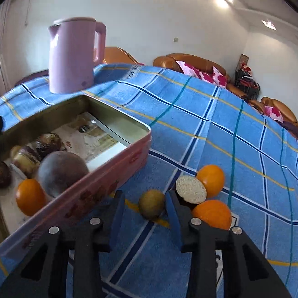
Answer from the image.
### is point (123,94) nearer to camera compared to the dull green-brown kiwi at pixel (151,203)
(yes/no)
No

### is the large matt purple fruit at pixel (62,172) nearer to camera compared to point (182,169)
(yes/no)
Yes

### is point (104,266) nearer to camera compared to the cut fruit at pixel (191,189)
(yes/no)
Yes

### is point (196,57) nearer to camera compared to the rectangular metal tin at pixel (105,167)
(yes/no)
No

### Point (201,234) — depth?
I'd say 6.1 centimeters.

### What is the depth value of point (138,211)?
The camera is 12.7 centimeters from point (138,211).

